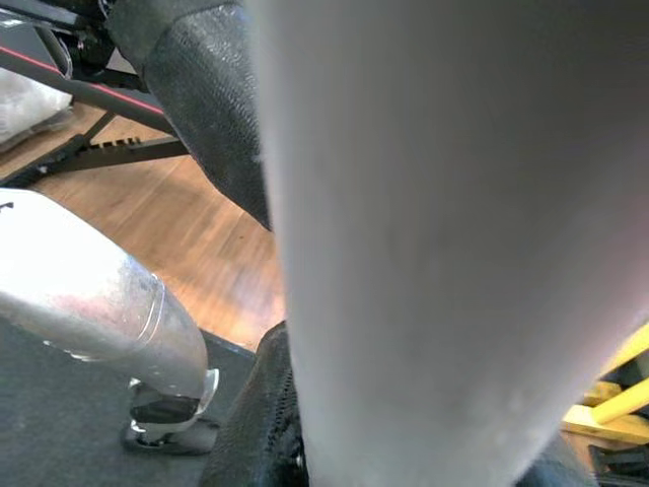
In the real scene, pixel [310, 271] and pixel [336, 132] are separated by 1.9 centimeters, point to point.
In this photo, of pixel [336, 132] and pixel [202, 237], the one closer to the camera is pixel [336, 132].
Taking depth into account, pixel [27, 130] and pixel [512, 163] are 127.2 centimeters apart.
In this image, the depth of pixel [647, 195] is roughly 4.7 centimeters.
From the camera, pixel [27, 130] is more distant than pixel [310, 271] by 97.2 centimeters.
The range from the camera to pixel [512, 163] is 4.2 centimeters.
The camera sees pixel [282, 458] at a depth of 6.3 centimeters.
